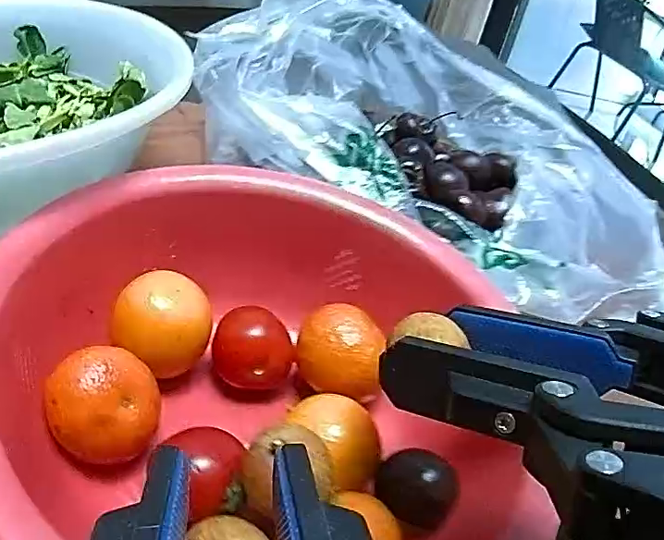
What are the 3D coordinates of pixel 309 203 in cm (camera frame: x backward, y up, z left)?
(-23.8, 2.8, 0.9)

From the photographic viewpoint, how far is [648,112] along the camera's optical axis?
266.8cm

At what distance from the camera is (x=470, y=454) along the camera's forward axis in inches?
7.45

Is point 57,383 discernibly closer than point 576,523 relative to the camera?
No

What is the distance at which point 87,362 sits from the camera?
0.539 feet

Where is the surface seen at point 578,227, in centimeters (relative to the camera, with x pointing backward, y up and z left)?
(-33.0, 2.8, -15.3)

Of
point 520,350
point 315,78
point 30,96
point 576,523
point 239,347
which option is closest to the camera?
point 576,523

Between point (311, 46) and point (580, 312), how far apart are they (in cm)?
19.6

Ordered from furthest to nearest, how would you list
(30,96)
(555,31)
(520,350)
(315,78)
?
(555,31), (315,78), (30,96), (520,350)

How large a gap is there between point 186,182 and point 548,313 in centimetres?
18.7

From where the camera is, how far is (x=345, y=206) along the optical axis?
23.9 centimetres

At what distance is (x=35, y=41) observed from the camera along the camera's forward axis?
30.5cm

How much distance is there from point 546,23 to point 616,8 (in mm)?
447

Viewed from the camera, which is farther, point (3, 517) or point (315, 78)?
point (315, 78)

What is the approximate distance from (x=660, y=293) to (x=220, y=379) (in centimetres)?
24.8

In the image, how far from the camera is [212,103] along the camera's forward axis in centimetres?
26.5

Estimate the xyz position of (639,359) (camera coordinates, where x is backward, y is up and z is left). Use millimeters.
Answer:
(-144, -23, -88)

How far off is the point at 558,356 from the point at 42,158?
0.553 ft

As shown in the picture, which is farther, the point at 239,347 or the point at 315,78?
the point at 315,78

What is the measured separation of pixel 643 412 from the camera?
97mm

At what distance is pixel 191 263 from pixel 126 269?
0.096 ft

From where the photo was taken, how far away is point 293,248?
24.2 centimetres

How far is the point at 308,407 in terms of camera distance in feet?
0.603
